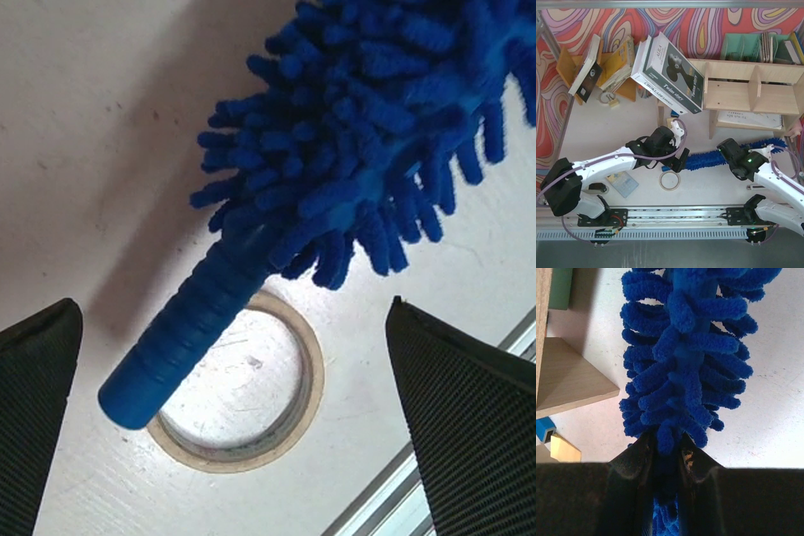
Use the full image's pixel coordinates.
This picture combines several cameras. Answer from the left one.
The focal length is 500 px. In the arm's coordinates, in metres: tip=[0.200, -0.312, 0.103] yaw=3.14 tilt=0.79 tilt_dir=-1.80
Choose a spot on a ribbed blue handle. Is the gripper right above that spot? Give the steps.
Ribbed blue handle: pixel (187, 342)
Going straight down, the gripper lands at: (212, 290)
Gap right in the image ≈ -0.009 m
Gap up in the image ≈ -0.019 m
Image right, in the arm's axes = (cos(yaw), sin(yaw)) = (cos(3.14), sin(3.14)) = (-1.000, 0.002)
Image up, in the arm's axes = (-sin(yaw), cos(yaw)) = (-0.002, -1.000)
Move = gap right × image right + gap up × image up = -0.009 × (-1.000, 0.002) + (-0.019) × (-0.002, -1.000) = (0.009, 0.019) m
New position = tip + move = (0.200, -0.312) + (0.009, 0.019) = (0.209, -0.293) m
Distance to move = √(0.009² + 0.019²) = 0.021 m
Lined up (within 0.02 m)? 0.021 ≥ 0.02, so no
